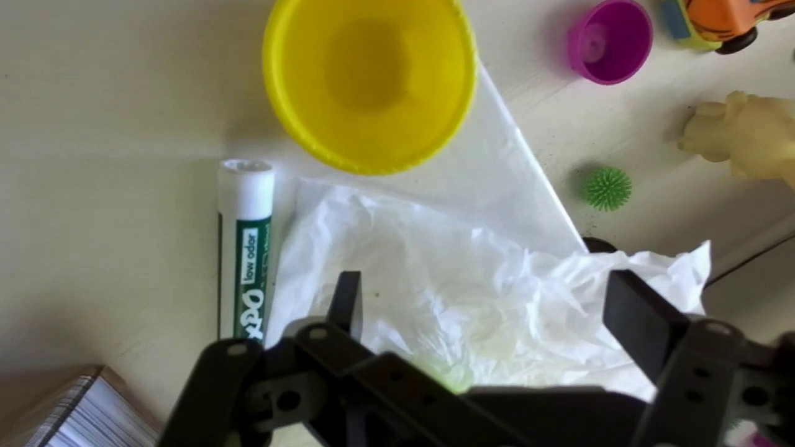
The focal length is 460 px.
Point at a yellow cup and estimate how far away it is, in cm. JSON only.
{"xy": [368, 59], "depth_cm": 15.3}
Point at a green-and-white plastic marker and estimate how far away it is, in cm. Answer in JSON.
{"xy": [244, 174], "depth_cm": 15.1}
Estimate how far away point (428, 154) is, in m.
0.135
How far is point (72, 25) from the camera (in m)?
0.142
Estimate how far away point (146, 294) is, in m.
0.180
